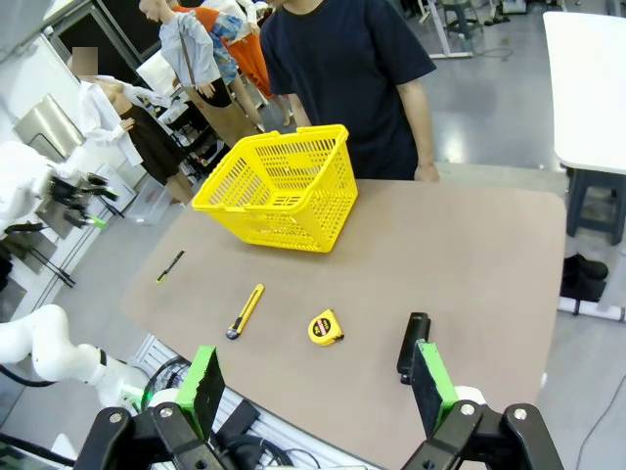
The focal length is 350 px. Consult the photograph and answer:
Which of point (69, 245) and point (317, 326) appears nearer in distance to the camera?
point (317, 326)

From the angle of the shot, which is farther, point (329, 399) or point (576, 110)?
point (576, 110)

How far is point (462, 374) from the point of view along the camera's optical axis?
50.5 centimetres

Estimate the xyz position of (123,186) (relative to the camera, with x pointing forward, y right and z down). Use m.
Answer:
(3.836, -2.277, -0.686)

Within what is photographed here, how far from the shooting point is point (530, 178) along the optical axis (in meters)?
1.726

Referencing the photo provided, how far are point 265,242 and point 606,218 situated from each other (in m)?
1.620

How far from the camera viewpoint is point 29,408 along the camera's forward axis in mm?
2395

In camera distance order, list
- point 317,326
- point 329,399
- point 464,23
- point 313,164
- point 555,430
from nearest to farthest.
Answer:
1. point 329,399
2. point 317,326
3. point 313,164
4. point 555,430
5. point 464,23

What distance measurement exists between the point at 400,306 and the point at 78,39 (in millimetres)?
4499

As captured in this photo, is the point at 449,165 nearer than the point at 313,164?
No

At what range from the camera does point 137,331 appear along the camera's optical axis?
2.346 meters

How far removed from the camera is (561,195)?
5.139 feet

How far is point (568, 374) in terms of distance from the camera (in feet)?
3.536

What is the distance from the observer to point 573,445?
2.987 feet

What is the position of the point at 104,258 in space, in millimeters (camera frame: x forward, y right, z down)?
(3367, -2238, 154)

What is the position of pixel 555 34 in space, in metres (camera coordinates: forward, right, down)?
(0.994, 0.959, -0.827)

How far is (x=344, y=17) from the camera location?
71.5cm

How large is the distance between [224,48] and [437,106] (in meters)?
1.651

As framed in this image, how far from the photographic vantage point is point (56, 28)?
2.736 m

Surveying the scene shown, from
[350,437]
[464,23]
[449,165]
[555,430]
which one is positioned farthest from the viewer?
[464,23]

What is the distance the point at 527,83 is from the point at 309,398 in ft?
9.214

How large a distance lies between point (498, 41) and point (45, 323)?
13.051 feet

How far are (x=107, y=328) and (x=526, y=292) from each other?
9.664 ft
